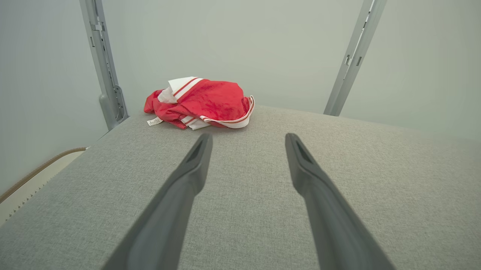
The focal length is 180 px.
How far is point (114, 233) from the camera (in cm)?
20.0
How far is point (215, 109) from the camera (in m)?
0.358
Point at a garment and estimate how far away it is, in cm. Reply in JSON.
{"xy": [201, 102], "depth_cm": 36.2}
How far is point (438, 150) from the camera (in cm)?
40.1
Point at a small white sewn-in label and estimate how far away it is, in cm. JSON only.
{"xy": [156, 121], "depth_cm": 39.0}
